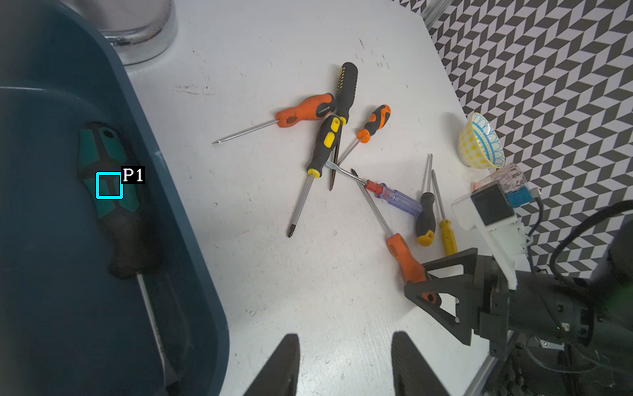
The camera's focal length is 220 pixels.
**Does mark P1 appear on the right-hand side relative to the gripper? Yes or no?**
No

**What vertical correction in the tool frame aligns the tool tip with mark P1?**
Offset is 3.9 centimetres up.

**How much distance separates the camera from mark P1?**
It's about 13.9 centimetres away.

